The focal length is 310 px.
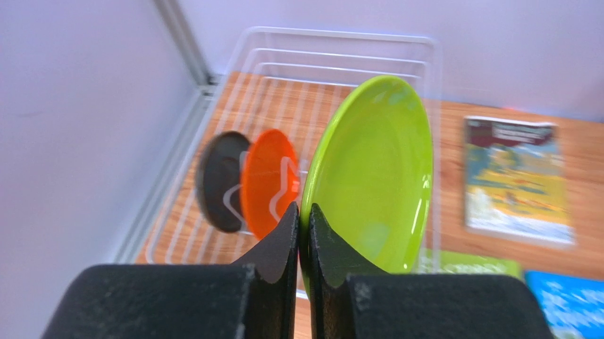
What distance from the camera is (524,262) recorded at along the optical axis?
1.339ft

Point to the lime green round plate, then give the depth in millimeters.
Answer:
(375, 176), 209 millimeters

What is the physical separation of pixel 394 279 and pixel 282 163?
38.7cm

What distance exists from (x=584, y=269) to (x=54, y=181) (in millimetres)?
700

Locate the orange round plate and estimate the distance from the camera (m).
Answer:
(268, 182), 0.388 m

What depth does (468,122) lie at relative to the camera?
497mm

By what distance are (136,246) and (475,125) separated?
0.588 meters

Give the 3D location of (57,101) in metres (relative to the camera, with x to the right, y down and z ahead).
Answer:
(-0.312, -0.089, 0.380)

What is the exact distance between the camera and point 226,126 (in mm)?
558

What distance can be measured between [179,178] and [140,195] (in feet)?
0.326

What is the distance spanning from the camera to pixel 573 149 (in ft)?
1.588

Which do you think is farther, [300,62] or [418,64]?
[300,62]

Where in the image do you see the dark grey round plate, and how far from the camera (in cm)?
(220, 180), 40.3 cm

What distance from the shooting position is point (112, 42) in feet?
1.442

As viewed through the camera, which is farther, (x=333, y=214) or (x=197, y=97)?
(x=197, y=97)

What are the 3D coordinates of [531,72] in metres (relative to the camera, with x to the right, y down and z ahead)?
(0.351, -0.156, 0.472)

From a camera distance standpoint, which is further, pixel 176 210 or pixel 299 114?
pixel 299 114

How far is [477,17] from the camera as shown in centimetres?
42.2

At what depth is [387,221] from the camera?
22.3cm

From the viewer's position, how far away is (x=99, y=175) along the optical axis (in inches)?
17.97
